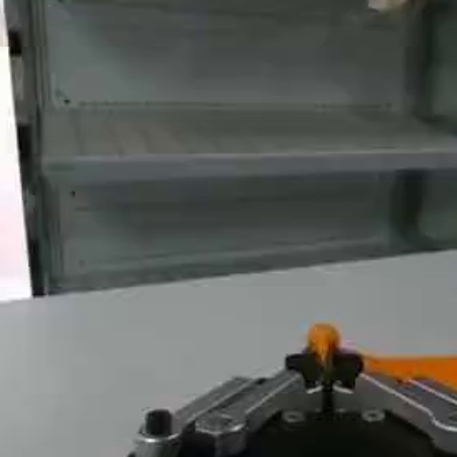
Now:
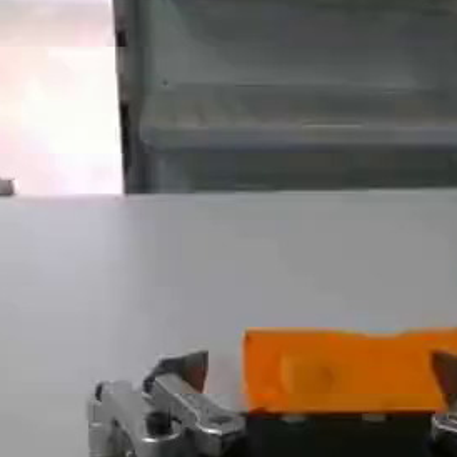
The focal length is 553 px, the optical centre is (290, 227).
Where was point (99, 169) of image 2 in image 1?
out of view
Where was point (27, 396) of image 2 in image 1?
out of view
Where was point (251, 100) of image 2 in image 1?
[171, 122]
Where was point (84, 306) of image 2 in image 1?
out of view
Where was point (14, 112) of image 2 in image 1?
out of view
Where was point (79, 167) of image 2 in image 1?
out of view
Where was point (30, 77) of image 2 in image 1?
out of view
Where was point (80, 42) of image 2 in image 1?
out of view
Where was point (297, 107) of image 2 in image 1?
[226, 129]
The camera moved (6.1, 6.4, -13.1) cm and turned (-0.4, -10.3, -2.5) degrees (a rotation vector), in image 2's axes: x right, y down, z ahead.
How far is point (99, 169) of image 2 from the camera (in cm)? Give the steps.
In image 1: out of view, so can't triangulate
Depth by eye ~ 156.1 cm
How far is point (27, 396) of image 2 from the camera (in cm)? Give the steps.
In image 1: out of view, so can't triangulate
Depth by eye ~ 25.4 cm
